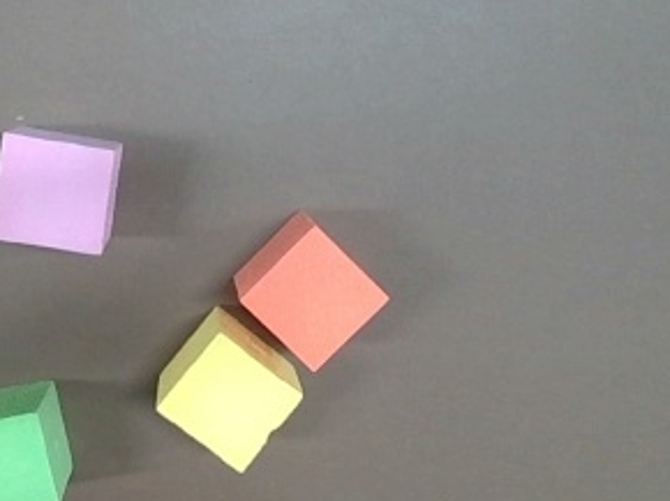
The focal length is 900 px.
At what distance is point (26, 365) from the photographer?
1.786ft

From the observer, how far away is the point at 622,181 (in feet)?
1.891

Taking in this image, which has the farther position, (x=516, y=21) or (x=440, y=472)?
(x=440, y=472)

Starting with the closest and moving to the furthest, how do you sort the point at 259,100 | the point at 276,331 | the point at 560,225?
the point at 276,331 → the point at 259,100 → the point at 560,225

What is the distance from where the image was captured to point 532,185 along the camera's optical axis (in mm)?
568

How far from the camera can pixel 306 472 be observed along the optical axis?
22.99 inches

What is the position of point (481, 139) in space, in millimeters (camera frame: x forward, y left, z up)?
(558, -87, 68)

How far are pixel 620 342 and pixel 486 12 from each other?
0.735ft

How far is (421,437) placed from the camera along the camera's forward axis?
1.936ft

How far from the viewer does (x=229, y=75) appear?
0.528 m

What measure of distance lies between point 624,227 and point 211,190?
0.841 feet

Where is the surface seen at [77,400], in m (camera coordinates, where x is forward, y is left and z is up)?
(0.554, 0.163, -0.095)

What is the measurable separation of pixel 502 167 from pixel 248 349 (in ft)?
0.629

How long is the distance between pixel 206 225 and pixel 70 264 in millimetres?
88

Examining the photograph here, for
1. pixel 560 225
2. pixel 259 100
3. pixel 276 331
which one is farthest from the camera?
pixel 560 225

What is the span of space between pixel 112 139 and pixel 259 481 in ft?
0.779

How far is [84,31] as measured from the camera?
510mm

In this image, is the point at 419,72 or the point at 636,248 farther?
the point at 636,248

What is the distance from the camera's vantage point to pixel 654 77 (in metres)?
0.567

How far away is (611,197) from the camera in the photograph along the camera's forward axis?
57.7 cm

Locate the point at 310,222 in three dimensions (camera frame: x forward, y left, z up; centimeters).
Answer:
(50.5, 1.5, 1.6)

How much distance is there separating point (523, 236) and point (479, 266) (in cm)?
3.2
